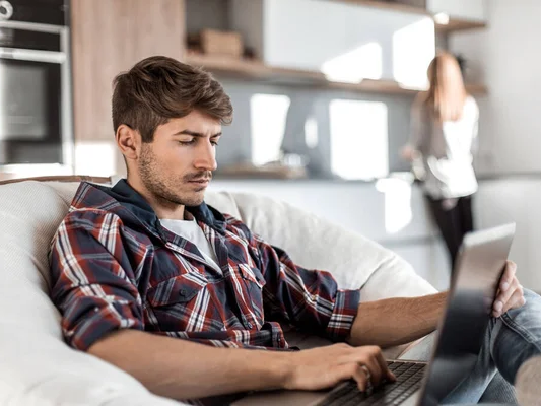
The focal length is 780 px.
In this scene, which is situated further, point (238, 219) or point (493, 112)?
point (493, 112)

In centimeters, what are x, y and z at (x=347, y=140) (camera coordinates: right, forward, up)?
(57, 577, 46)

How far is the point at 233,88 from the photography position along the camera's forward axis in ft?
16.6

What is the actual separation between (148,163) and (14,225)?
0.31 m

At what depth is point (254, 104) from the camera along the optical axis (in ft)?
17.0

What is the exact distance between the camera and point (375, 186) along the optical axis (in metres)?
5.03

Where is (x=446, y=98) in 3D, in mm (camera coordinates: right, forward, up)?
(1084, 4843, 642)

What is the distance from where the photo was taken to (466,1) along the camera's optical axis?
225 inches

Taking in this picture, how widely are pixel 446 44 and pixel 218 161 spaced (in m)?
2.37

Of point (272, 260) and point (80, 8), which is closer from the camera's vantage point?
point (272, 260)

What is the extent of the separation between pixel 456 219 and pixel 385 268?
2.99 meters

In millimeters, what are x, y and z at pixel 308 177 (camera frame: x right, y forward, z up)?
(230, 4798, 158)

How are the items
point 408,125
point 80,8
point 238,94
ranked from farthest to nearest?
point 408,125, point 238,94, point 80,8

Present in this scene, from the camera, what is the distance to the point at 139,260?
1.57 m

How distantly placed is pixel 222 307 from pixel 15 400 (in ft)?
1.95

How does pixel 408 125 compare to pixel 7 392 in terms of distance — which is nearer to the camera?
pixel 7 392

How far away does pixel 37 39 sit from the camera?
3778 mm

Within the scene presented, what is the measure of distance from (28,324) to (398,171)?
497cm

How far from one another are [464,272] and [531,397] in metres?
0.36

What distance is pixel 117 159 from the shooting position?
3.98 meters

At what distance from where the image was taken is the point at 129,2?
159 inches

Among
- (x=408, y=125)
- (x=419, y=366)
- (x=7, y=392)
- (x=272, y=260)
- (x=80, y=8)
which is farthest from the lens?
(x=408, y=125)

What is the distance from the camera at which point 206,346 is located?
55.6 inches
